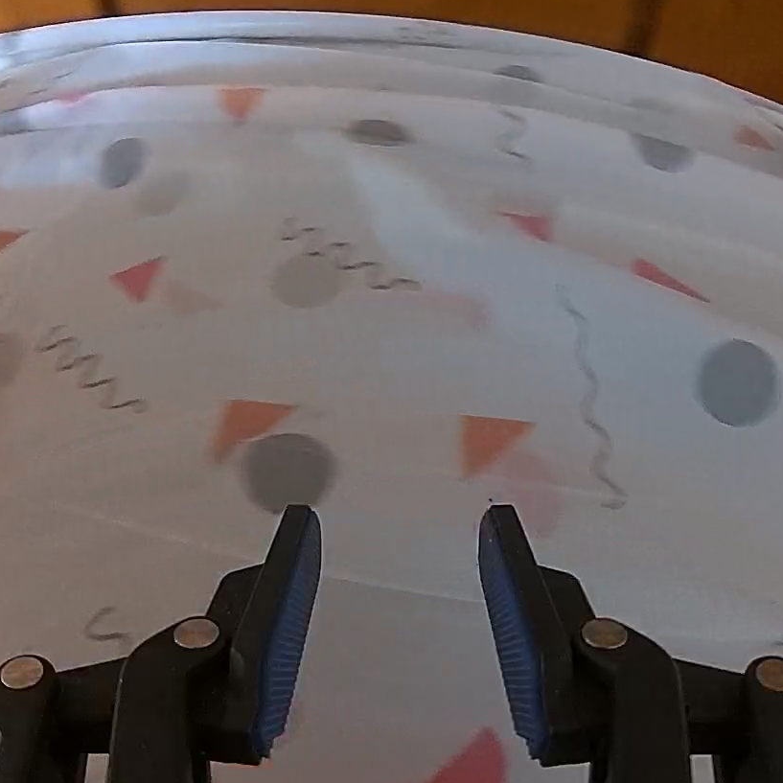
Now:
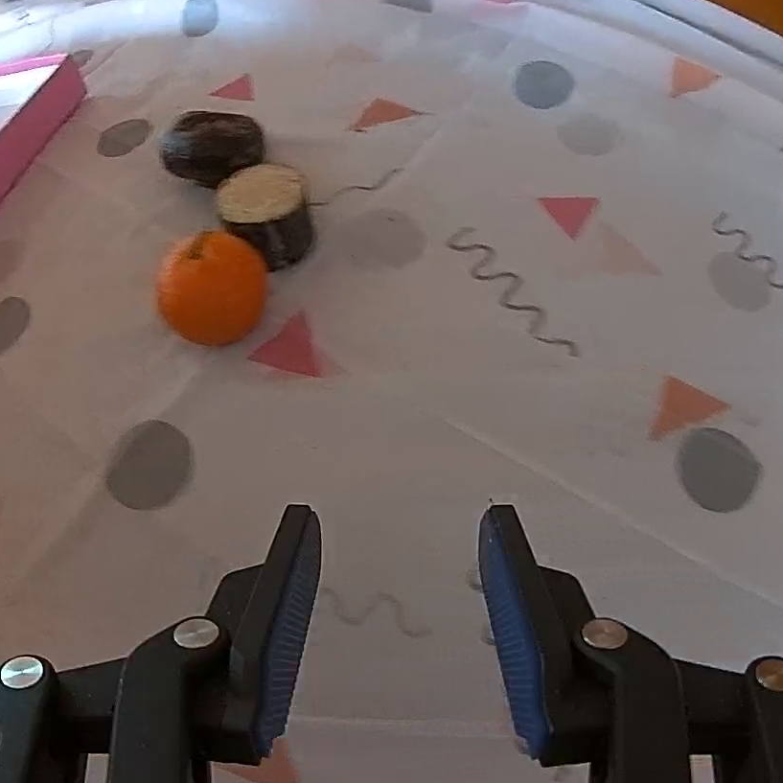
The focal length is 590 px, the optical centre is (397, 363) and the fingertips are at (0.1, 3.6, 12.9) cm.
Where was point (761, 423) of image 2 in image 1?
[334, 411]
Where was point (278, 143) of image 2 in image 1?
out of view
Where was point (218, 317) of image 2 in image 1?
out of view
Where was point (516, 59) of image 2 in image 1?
[98, 148]
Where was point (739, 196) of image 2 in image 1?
[306, 195]
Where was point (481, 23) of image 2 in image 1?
[68, 125]
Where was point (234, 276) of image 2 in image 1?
out of view
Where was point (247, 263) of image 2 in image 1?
out of view
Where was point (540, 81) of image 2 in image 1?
[118, 161]
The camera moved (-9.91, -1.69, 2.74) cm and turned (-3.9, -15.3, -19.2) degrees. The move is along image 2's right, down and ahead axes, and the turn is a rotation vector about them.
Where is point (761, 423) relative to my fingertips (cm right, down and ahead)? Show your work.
In image 1: (334, 411)
Lens distortion: too large to triangulate
Estimated depth ~ 18.1 cm
Right of the camera ~ 13.0 cm
Down from the camera ~ 2.1 cm
Offset = (right, down, depth) - fingertips = (13.0, 2.1, 18.1) - (0.1, 3.6, 12.9) = (12.9, -1.5, 5.2) cm
Between the fingers? no
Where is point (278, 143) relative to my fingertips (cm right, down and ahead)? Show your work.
In image 1: out of view, so can't triangulate
Estimated depth ~ 26.0 cm
Right of the camera ~ -5.6 cm
Down from the camera ~ -10.4 cm
Offset = (right, down, depth) - fingertips = (-5.6, -10.4, 26.0) - (0.1, 3.6, 12.9) = (-5.7, -14.0, 13.1) cm
Between the fingers? no
